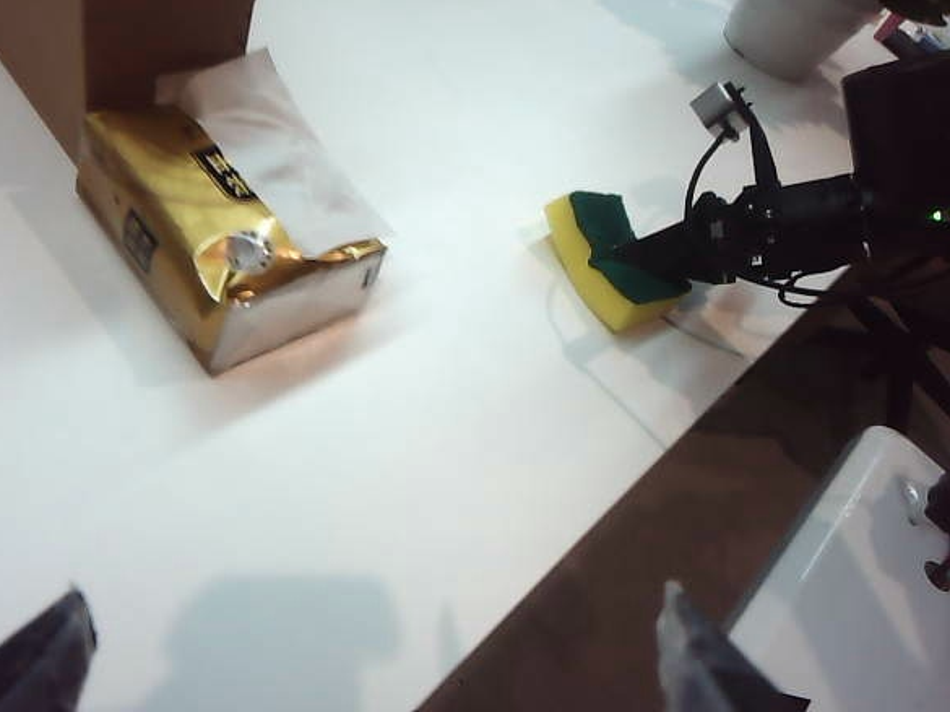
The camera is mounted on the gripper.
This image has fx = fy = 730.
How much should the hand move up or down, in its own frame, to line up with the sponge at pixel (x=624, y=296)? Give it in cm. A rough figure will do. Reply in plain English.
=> For the arm to point straight at the sponge at pixel (x=624, y=296), its up/down shift in the gripper frame is 14 centimeters down.
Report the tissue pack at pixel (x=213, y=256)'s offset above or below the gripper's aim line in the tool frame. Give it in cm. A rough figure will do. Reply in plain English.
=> The up/down move of the end effector in its own frame that lines it up with the tissue pack at pixel (x=213, y=256) is 6 centimeters down.
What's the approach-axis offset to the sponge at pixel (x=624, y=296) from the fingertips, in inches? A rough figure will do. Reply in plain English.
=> Measured along the approach axis, the fingertips are short of the sponge at pixel (x=624, y=296) by 15 inches.
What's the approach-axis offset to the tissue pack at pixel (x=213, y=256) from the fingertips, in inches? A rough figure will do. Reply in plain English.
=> Measured along the approach axis, the fingertips are short of the tissue pack at pixel (x=213, y=256) by 10 inches.
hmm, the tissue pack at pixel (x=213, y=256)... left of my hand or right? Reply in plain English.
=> With the gripper as reference, the tissue pack at pixel (x=213, y=256) sits to the left.
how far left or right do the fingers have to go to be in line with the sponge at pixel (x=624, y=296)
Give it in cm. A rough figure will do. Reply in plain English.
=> The lateral shift required before the jaws line up with the sponge at pixel (x=624, y=296) is 12 centimeters right.
